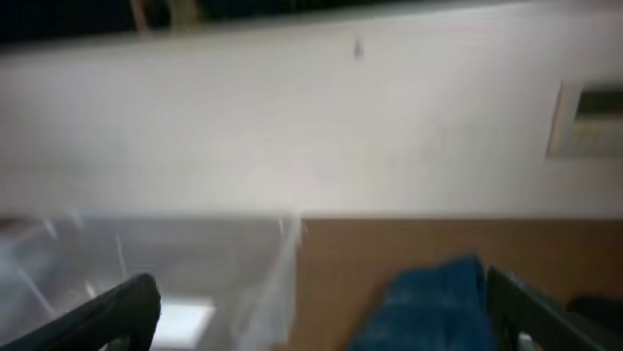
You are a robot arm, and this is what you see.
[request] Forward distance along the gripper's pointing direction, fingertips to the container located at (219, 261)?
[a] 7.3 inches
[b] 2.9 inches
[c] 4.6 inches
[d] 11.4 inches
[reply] d
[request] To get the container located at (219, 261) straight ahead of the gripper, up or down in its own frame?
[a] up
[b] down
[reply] b
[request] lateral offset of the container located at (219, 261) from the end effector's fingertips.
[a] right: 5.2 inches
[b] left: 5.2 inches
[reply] b
